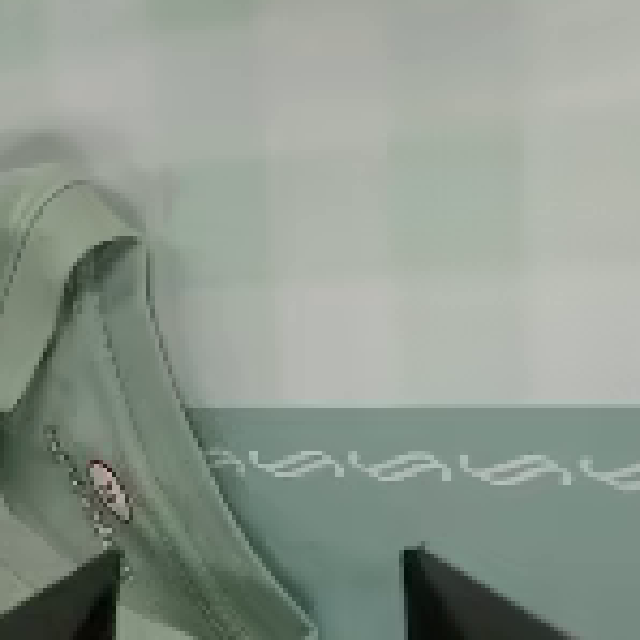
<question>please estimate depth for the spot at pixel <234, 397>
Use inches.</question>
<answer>12.9 in</answer>
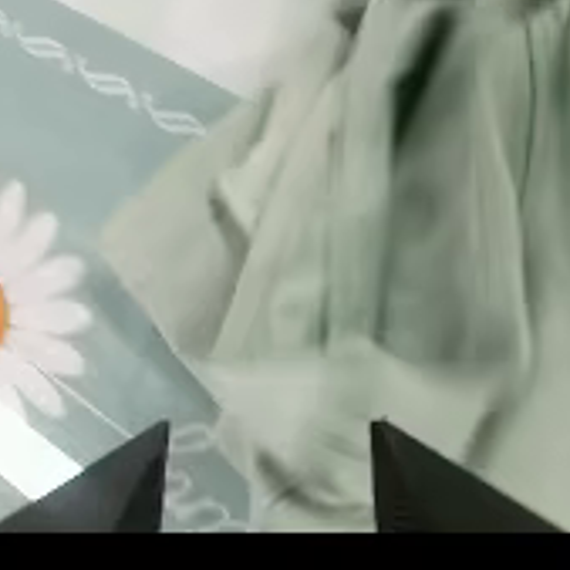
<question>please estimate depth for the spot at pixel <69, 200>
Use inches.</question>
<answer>12.9 in</answer>
